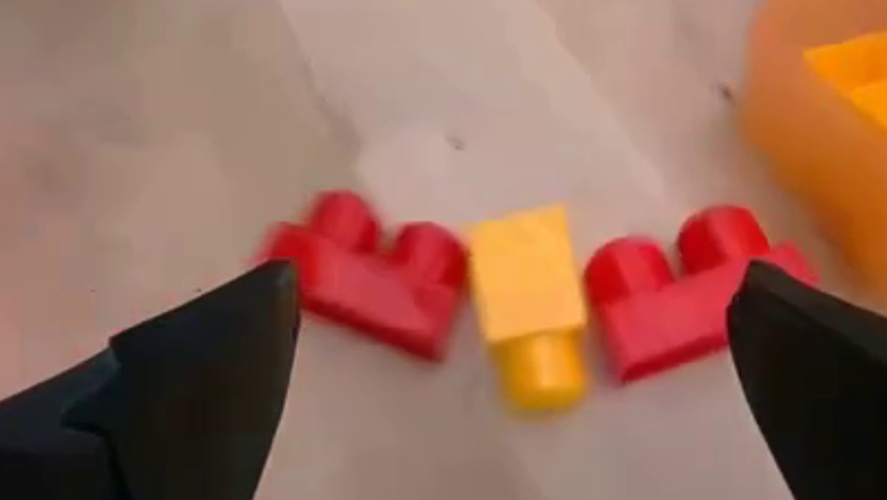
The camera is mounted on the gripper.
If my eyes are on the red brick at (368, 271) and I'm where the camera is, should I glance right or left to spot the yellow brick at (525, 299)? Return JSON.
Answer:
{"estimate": "right"}
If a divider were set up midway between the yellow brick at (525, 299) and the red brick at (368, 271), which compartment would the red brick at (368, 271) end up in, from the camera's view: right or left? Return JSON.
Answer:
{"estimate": "left"}
